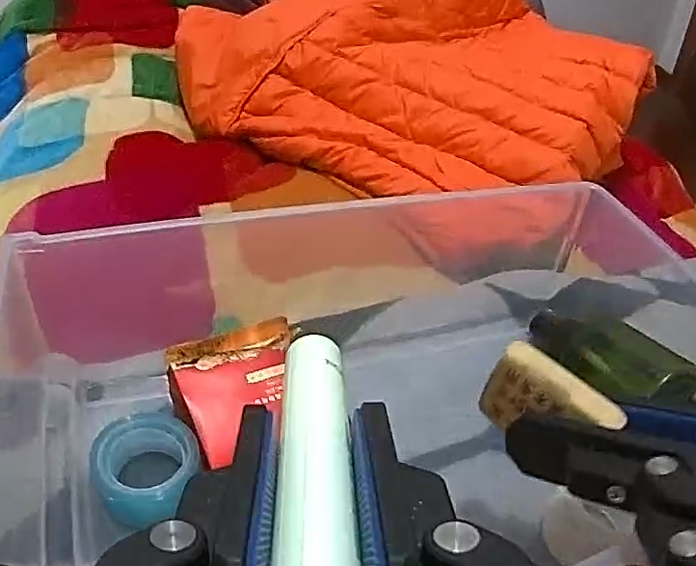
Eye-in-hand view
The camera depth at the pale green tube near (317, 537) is 9.0 centimetres.
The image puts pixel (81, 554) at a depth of 17.2 centimetres.
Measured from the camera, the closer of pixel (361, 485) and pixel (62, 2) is pixel (361, 485).
